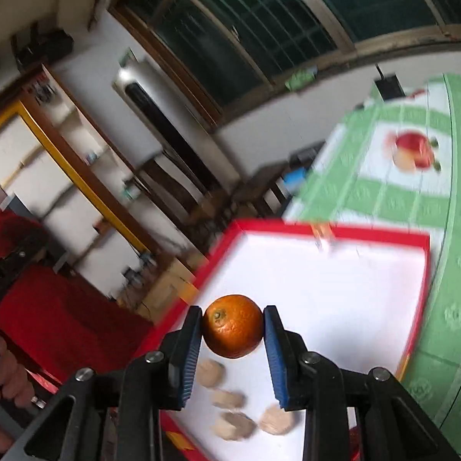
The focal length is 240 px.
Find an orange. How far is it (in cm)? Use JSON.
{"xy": [232, 320], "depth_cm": 10.5}
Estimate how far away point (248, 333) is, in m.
0.104
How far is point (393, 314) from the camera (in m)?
0.157
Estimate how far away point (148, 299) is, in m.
1.571
